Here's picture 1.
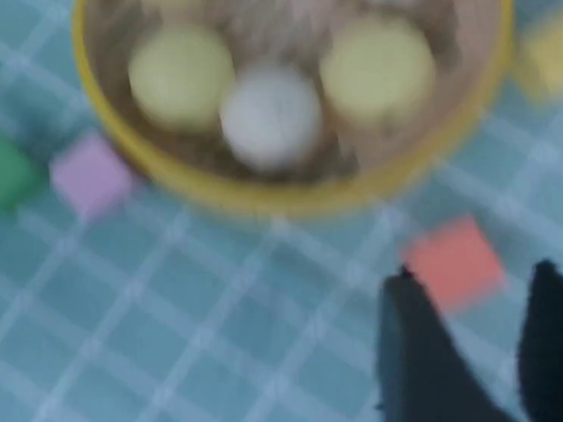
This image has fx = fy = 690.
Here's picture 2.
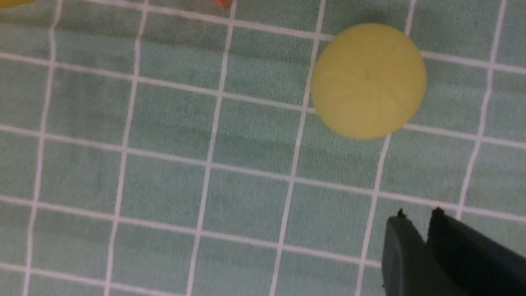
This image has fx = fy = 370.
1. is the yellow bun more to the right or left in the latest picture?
Right.
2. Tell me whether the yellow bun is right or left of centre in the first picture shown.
Right.
